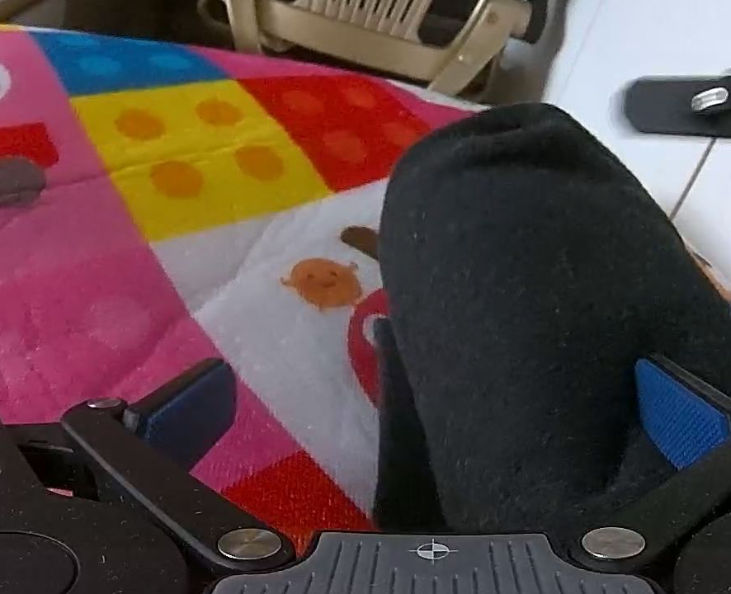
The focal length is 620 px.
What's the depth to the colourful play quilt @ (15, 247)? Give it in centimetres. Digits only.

19.2

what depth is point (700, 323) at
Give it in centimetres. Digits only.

13.8

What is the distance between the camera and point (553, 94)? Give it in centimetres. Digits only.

89.7

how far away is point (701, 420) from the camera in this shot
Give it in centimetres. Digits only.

10.1

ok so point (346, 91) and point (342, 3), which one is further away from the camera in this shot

point (342, 3)

